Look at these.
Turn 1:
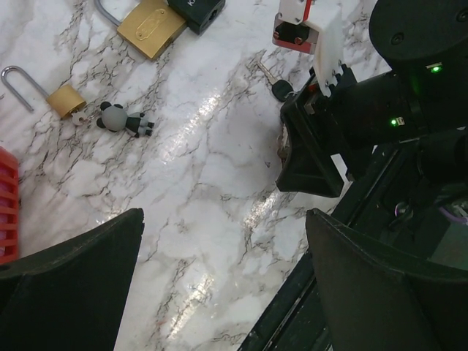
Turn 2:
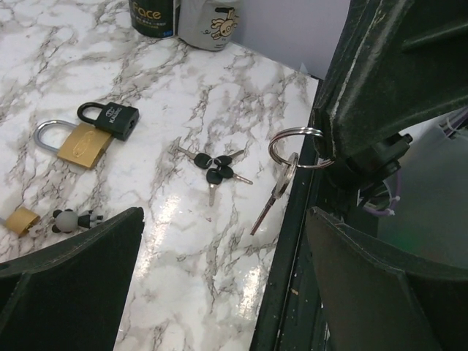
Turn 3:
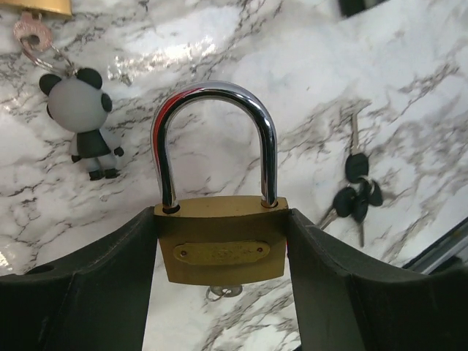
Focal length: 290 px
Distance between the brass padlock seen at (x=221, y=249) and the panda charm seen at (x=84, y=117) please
9.3 centimeters
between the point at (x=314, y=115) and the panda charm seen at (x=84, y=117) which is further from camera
the point at (x=314, y=115)
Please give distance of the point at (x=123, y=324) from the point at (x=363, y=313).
7.6 centimeters
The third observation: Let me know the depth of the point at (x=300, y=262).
11.1 centimeters
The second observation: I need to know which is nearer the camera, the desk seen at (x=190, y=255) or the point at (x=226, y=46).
the desk seen at (x=190, y=255)
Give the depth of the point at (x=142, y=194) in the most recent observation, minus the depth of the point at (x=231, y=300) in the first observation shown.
-15.5 centimeters
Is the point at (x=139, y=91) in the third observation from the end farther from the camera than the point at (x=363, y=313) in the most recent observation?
yep
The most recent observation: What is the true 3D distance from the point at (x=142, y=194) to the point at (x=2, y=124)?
7.8 centimeters
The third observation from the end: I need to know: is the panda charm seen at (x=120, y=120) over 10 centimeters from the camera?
yep
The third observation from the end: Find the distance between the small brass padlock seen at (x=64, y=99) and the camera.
30.1 centimeters
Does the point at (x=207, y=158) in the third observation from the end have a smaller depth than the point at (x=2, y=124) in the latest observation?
nope
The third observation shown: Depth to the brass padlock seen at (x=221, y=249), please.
14.4 centimeters
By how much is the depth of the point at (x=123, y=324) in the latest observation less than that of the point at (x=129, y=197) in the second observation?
31.7 centimeters
